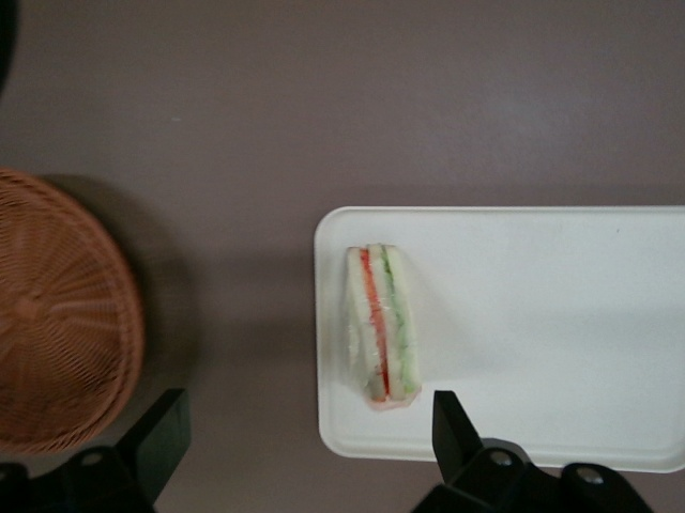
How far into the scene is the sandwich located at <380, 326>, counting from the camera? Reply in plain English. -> Around 361 mm.
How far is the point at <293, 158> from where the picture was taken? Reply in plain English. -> Somewhere near 398 mm.
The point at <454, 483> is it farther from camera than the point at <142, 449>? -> no
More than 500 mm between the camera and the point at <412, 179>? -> no
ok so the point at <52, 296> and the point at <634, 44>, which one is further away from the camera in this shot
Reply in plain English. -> The point at <52, 296>.
